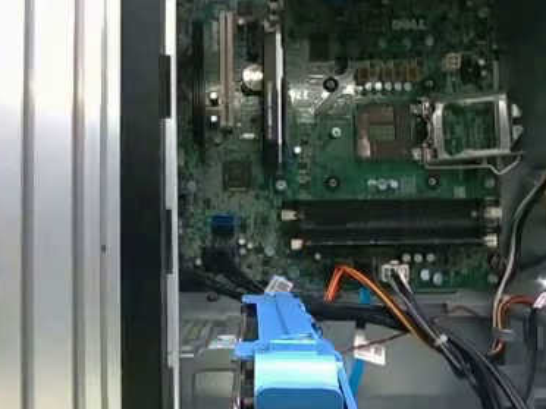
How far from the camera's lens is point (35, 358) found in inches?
17.13

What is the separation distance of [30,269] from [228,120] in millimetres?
192

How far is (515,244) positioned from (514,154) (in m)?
0.066

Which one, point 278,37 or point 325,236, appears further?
point 325,236

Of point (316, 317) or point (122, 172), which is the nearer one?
point (122, 172)

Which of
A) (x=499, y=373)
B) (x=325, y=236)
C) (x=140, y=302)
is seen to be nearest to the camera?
(x=140, y=302)

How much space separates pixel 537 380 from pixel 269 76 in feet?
0.863

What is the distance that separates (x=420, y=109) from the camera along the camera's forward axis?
44.1cm

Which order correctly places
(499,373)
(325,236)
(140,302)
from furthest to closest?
1. (325,236)
2. (499,373)
3. (140,302)

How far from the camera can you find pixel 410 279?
428 millimetres

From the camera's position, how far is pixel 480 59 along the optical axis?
0.447 m

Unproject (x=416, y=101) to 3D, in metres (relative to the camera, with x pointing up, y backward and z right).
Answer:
(0.077, -0.442, 0.107)

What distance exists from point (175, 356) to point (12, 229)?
233 mm

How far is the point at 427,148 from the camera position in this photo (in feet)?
1.436

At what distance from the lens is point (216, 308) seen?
430mm

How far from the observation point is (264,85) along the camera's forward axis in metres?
0.372

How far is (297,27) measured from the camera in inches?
17.51

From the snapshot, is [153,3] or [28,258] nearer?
[153,3]

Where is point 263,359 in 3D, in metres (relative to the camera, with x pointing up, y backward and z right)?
(-0.034, -0.126, -0.002)

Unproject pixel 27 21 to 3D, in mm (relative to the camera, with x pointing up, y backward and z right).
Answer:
(146, -456, -195)

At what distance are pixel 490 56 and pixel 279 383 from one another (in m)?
0.400

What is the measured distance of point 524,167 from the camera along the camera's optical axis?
453 mm

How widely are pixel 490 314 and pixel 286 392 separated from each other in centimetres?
35.9
